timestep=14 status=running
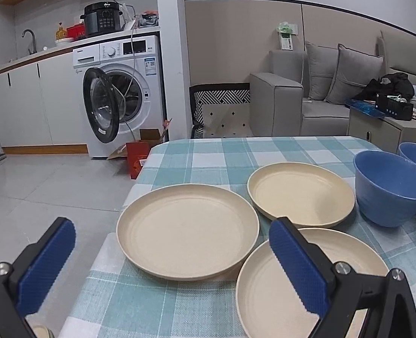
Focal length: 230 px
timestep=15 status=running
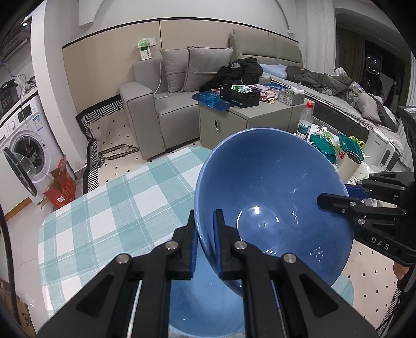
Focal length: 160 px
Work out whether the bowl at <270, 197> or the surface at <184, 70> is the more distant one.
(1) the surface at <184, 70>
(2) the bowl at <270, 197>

1

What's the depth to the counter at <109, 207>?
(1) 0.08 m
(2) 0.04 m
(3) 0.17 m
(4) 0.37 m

4

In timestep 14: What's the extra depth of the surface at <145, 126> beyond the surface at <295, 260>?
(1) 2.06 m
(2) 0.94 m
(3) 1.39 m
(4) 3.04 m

3

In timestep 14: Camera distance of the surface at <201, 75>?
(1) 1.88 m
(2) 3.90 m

1

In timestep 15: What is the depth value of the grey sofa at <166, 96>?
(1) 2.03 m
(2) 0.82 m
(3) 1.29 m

3

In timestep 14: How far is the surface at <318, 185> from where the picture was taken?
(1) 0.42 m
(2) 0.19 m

1

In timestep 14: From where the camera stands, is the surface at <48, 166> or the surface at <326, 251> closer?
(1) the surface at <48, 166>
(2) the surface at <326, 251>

2

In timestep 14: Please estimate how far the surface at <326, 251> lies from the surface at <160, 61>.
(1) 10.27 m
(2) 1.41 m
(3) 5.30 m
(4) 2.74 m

2

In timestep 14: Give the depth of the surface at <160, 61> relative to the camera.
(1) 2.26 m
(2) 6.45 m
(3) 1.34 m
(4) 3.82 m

3

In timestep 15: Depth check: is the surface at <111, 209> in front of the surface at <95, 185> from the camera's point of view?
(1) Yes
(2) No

1

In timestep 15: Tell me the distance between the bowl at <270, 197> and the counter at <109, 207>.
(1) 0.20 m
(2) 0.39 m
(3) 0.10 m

2

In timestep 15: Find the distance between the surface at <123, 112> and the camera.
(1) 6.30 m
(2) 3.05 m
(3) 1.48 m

3

